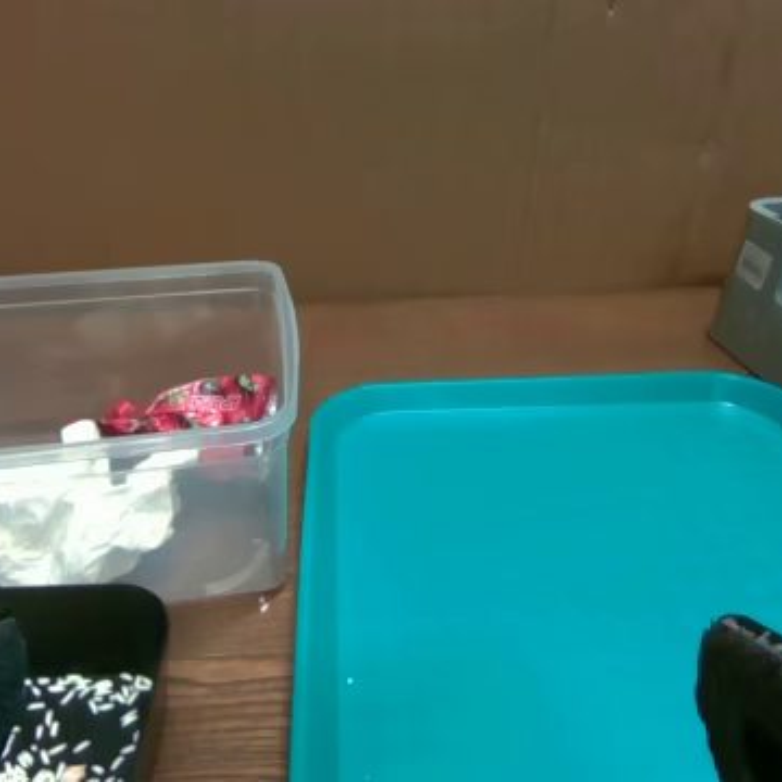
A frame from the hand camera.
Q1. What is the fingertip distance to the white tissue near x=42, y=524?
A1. The white tissue near x=42, y=524 is located 225 millimeters from the end effector's fingertips.

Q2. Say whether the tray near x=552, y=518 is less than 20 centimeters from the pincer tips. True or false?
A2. false

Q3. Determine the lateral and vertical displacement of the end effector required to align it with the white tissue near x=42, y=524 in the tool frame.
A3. To center the white tissue near x=42, y=524 on the tool axis, the gripper moves 128 millimeters left and 97 millimeters down.

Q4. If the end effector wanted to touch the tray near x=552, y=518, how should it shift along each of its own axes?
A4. Measured from the fingertips in the gripper frame, the tray near x=552, y=518 lies 98 millimeters right, 146 millimeters down and 229 millimeters forward.

